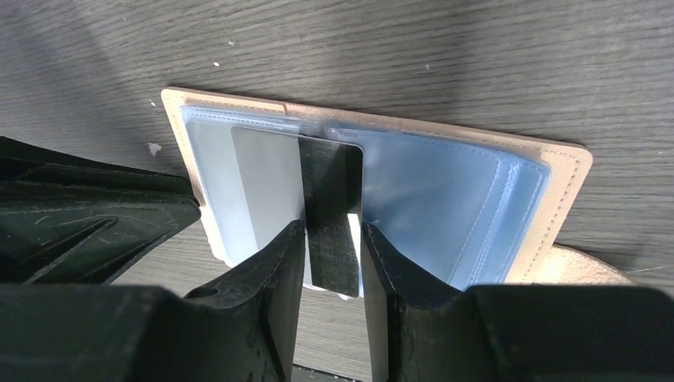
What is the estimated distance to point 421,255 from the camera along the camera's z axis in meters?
0.145

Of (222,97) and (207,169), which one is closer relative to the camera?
(222,97)

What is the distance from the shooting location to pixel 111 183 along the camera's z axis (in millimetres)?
155

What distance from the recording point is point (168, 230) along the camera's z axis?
0.166 m

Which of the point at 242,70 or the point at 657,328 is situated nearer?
the point at 657,328

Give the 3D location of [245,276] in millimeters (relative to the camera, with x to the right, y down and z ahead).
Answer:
(-24, 21, 86)

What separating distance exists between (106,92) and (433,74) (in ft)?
0.490

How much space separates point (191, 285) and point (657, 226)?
25.9 cm

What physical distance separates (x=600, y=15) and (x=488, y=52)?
2.6cm

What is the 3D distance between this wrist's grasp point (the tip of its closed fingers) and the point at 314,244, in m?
0.015

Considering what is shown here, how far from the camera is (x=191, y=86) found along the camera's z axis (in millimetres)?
141

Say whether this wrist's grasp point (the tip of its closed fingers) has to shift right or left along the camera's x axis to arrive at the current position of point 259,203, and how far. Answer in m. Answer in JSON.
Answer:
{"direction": "left", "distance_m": 0.034}

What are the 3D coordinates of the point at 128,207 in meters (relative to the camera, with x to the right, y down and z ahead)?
(-0.091, 0.006, 0.147)

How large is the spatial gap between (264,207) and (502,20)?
0.118m

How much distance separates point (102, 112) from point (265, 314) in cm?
16.0

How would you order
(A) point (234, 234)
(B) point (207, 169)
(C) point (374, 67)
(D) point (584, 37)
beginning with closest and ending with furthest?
(D) point (584, 37)
(C) point (374, 67)
(B) point (207, 169)
(A) point (234, 234)

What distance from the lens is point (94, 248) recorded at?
5.88 inches

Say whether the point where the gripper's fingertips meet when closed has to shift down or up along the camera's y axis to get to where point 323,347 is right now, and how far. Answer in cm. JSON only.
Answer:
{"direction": "down", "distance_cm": 9.0}

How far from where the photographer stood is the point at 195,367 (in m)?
0.044

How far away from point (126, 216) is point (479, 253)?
5.89 inches

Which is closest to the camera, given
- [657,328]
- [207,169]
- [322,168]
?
[657,328]

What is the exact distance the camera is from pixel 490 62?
0.324 feet

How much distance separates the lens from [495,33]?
0.309 ft

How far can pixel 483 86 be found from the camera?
0.103m

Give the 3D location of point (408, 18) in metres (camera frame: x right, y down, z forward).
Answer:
(0.020, -0.051, 0.100)

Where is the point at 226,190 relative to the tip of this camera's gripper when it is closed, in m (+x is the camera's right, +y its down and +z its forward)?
(-0.051, -0.018, 0.016)

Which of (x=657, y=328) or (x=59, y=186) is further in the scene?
(x=59, y=186)
